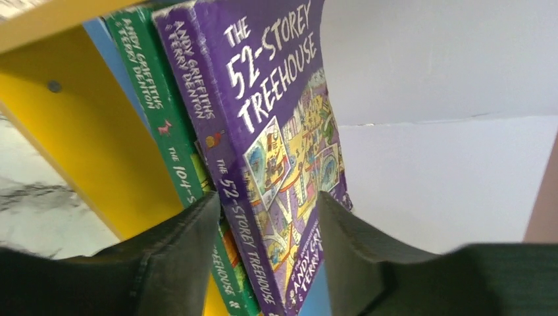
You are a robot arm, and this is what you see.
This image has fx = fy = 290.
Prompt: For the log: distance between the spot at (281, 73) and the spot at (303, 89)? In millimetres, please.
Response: ~30 millimetres

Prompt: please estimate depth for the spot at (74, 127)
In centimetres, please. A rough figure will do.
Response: ~24 centimetres

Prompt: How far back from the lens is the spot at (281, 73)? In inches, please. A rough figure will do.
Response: ~7 inches

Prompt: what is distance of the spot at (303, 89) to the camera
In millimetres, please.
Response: ~193 millimetres

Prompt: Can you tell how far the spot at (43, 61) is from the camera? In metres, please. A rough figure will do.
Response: ~0.22 metres

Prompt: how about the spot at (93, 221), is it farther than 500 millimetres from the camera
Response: no

